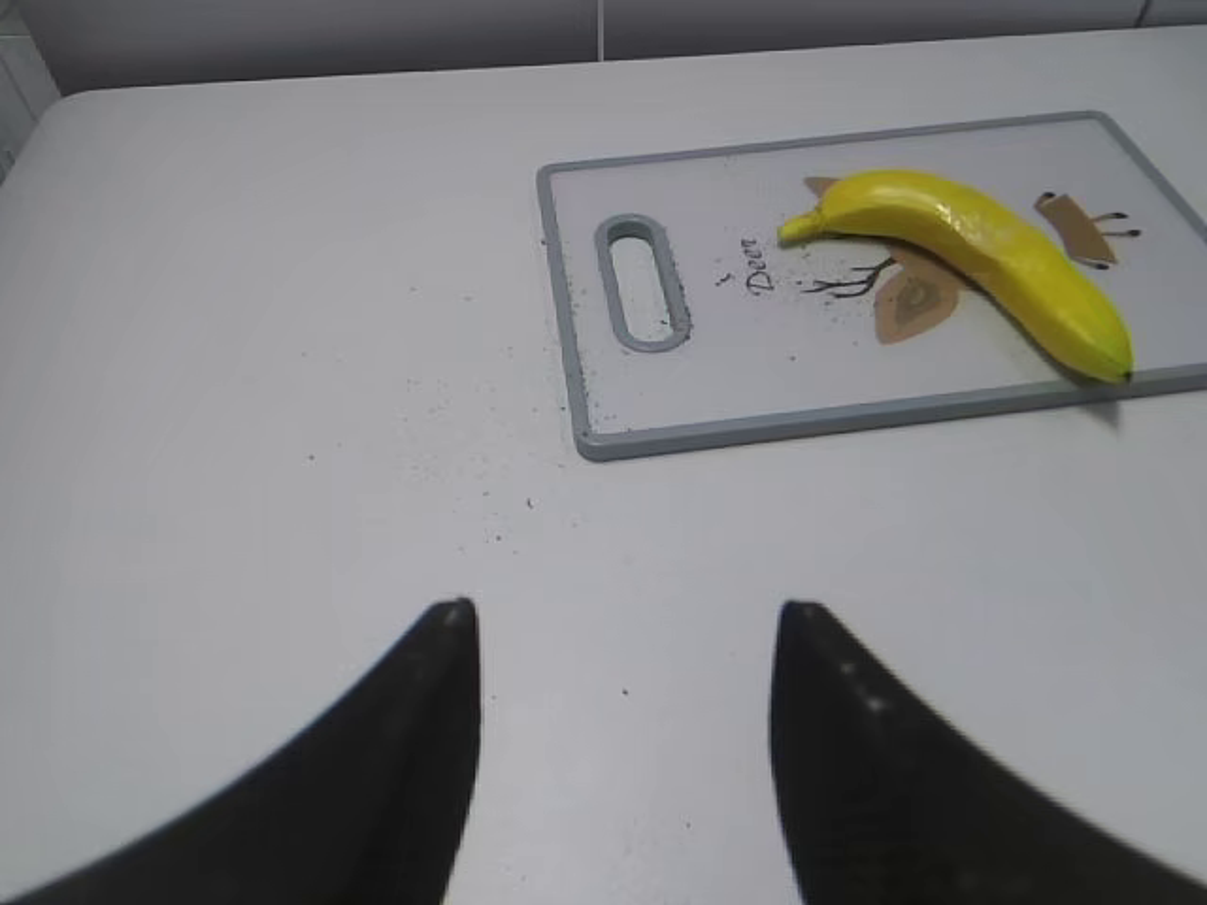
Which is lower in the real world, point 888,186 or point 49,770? Point 49,770.
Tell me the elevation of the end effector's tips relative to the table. 22.3 cm.
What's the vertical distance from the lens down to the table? 33.7 cm.
